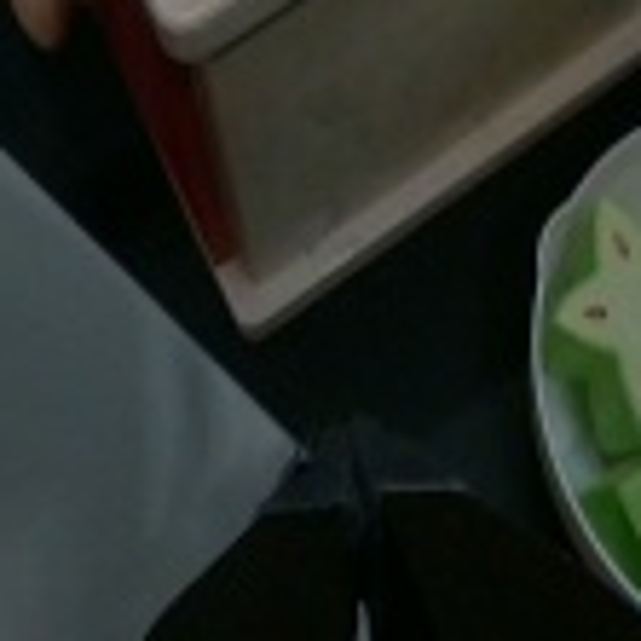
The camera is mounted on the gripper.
**Question:** Is the point at x=176, y=216 in excess of 0.7 m from the lens? (yes/no)
**Answer:** No.

**Question:** In this image, which is closer: the point at x=49, y=101 or the point at x=228, y=14?
**Answer:** point at x=228, y=14

**Question:** How far away from the viewer does the point at x=424, y=314 sit (meters)?
**Answer:** 0.281

**Question:** please estimate depth for the point at x=511, y=447
[meters]
**Answer:** 0.266

